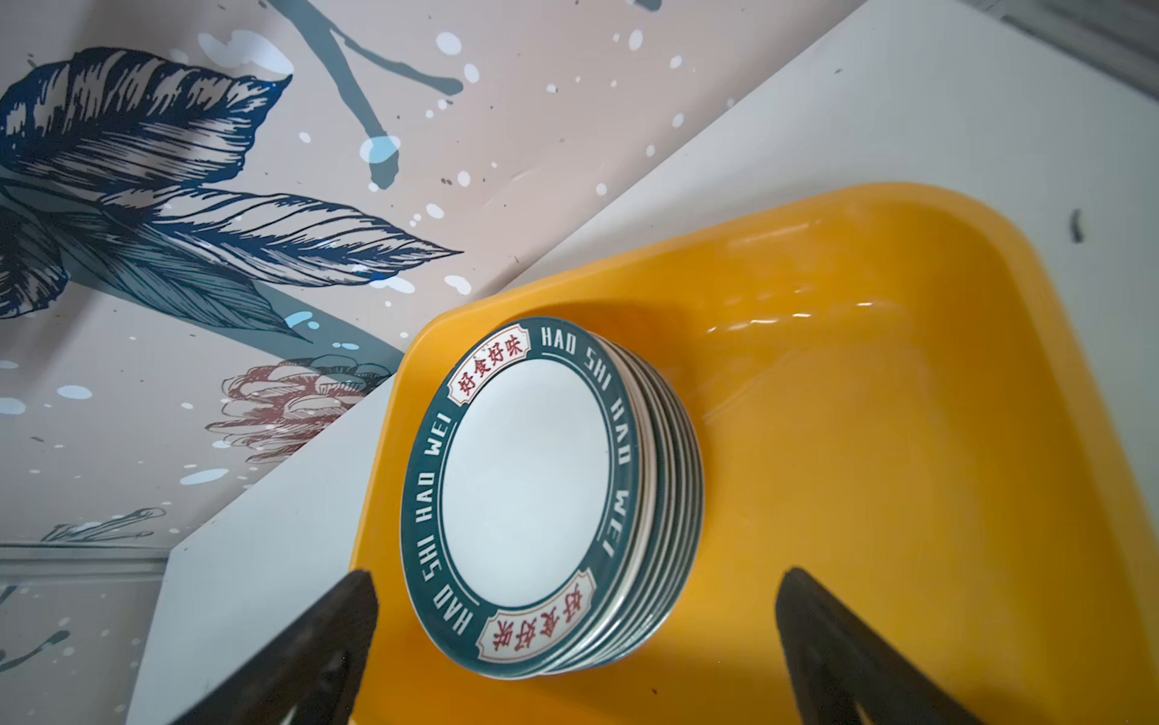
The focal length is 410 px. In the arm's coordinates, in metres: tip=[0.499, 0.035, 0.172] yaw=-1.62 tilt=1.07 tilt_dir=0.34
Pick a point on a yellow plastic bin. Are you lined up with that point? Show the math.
Yellow plastic bin: pixel (879, 440)
Spot straight below the gripper: (746, 584)
Gap right in the image ~ 0.072 m
Gap up in the image ~ 0.056 m
Image right, in the arm's axes = (cos(yaw), sin(yaw)) = (cos(-1.62), sin(-1.62)) = (-0.049, -0.999)
Image up, in the arm's axes = (-sin(yaw), cos(yaw)) = (0.999, -0.049)
Move = gap right * image right + gap up * image up = 0.072 * (-0.049, -0.999) + 0.056 * (0.999, -0.049) = (0.052, -0.075) m
Target = tip + move = (0.499, 0.035) + (0.052, -0.075) = (0.551, -0.040) m
Length of the move = sqrt(0.052**2 + (-0.075)**2) = 0.091 m
Lined up (within 0.02 m)? 0.091 >= 0.02, so no
